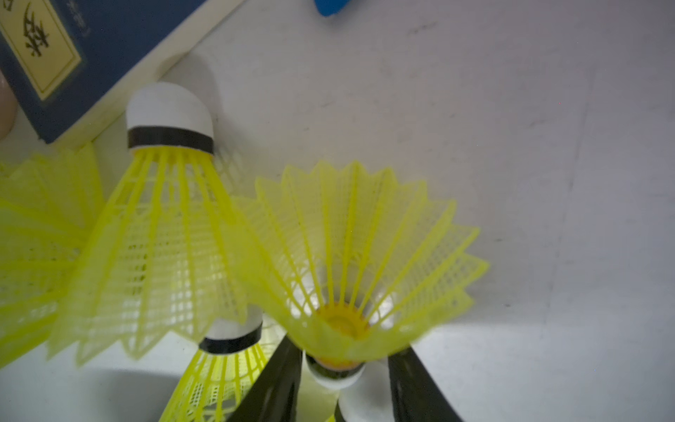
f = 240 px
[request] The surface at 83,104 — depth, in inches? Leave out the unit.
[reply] 3.9
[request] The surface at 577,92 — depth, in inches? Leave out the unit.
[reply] 2.8
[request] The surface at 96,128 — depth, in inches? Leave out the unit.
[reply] 4.1
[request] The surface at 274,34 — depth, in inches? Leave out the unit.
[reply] 3.3
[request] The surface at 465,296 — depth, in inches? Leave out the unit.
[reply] 3.7
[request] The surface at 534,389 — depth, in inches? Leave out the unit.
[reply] 3.9
